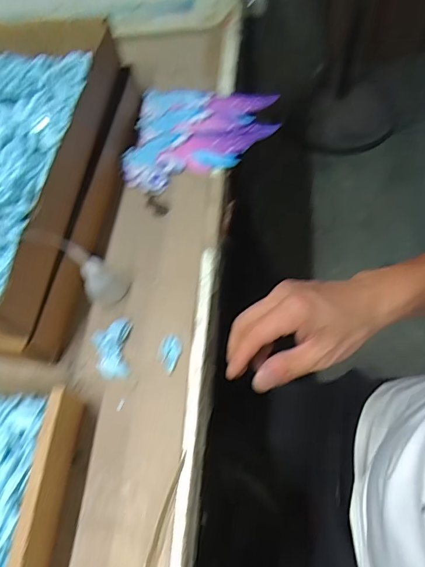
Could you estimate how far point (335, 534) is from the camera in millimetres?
462

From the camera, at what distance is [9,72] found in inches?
18.55

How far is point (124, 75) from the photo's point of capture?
0.501 meters

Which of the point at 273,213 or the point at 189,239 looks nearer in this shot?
the point at 189,239

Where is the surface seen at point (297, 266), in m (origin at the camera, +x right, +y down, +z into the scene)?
(0.432, -0.085, 2.054)

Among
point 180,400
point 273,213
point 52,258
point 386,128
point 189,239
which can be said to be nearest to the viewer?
point 52,258

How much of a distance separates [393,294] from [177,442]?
21.8 centimetres

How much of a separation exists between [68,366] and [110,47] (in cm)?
37.6

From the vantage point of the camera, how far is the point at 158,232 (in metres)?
0.450

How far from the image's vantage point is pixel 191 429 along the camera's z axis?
1.145 feet

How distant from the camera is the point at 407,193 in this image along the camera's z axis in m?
1.275

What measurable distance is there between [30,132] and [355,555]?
0.568 m

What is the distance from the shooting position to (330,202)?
4.165ft

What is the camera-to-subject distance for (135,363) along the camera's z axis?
382 millimetres

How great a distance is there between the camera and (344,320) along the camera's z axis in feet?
1.004

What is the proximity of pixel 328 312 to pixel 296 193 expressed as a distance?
1.447m

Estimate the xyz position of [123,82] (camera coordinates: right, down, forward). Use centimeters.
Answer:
(-10.9, -24.6, 49.6)

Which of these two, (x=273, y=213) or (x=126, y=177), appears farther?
(x=273, y=213)

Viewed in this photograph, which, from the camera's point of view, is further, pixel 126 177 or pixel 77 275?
pixel 126 177

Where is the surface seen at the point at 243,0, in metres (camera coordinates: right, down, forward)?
(0.047, -0.429, 0.614)

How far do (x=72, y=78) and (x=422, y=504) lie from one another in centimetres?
53.1

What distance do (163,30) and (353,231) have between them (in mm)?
921

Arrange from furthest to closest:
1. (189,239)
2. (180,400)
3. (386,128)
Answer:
(386,128), (189,239), (180,400)
